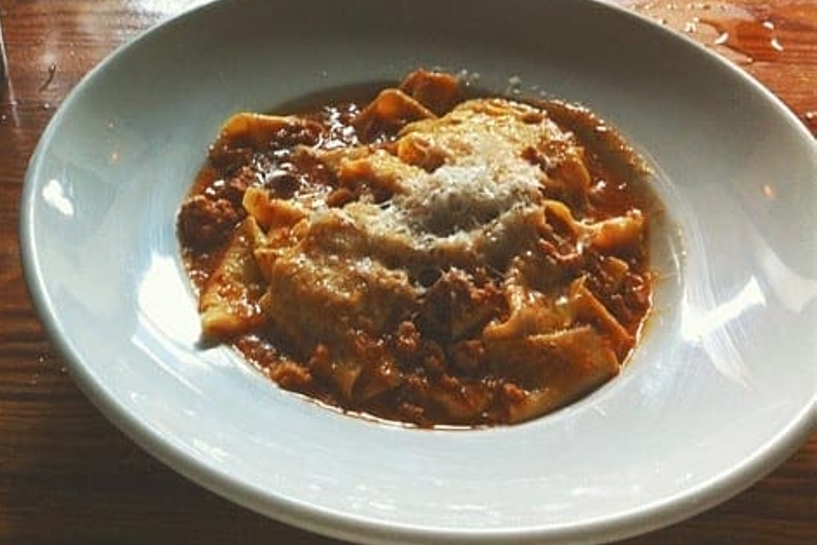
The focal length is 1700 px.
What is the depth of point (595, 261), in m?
0.579
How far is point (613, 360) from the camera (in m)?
0.543
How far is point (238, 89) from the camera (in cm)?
65.2
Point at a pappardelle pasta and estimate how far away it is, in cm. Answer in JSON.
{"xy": [424, 250], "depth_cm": 56.9}
